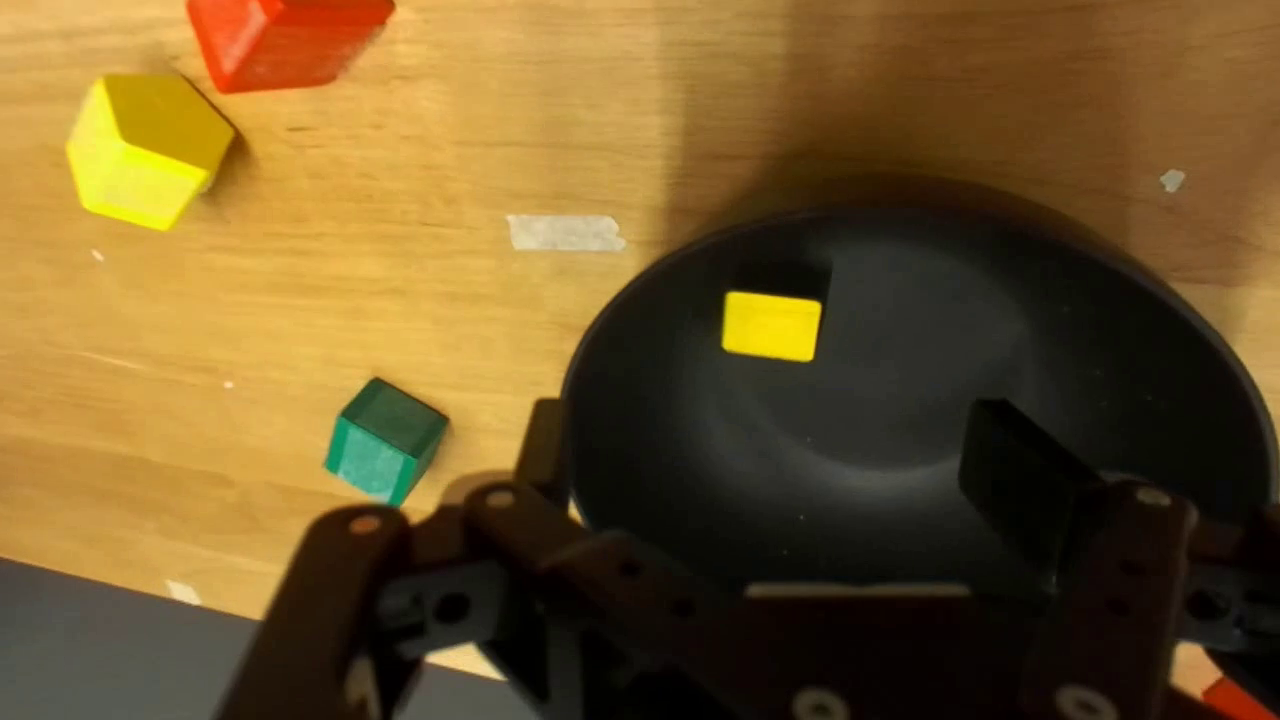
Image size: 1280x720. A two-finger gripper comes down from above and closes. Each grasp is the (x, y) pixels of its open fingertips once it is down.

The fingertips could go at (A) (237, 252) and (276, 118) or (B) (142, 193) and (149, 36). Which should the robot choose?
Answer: B

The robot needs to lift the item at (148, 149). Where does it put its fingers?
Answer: [[75, 36], [262, 233]]

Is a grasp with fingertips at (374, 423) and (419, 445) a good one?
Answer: No

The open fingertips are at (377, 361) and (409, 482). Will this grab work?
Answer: Yes

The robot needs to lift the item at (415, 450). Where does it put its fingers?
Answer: [[337, 398], [456, 464]]

